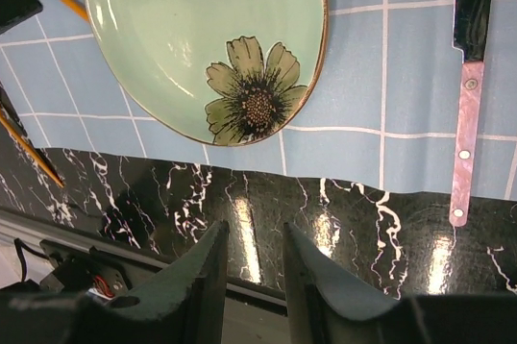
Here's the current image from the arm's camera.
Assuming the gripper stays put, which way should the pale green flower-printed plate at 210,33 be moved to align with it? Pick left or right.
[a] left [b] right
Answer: [b] right
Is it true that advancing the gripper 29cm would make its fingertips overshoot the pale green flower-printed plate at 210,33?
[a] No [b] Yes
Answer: [b] Yes
